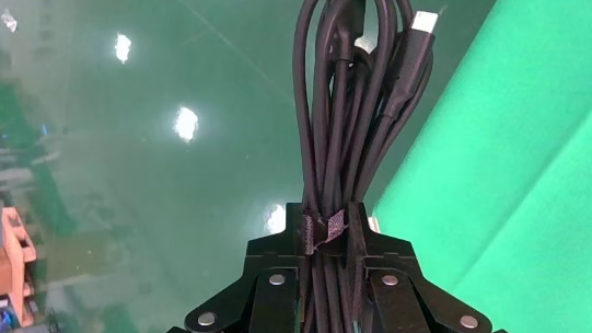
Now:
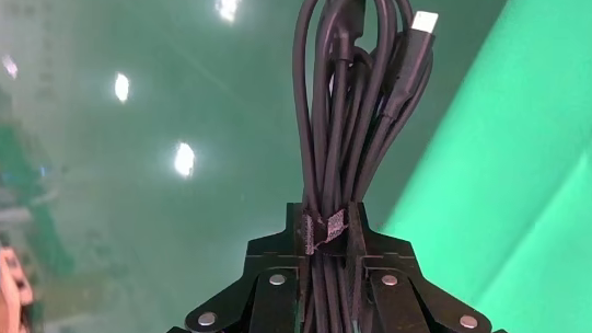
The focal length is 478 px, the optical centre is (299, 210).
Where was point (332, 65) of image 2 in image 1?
on the gripper
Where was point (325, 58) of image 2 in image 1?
on the gripper
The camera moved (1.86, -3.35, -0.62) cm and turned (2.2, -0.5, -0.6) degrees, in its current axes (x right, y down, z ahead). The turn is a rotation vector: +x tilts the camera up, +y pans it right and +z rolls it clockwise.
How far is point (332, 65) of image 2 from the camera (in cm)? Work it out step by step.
Same point in image 1: it moves with the camera, so can't triangulate
Depth by eye ≈ 15.3 cm
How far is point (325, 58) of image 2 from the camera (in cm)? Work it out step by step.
Same point in image 1: it moves with the camera, so can't triangulate
Depth by eye ≈ 15.2 cm
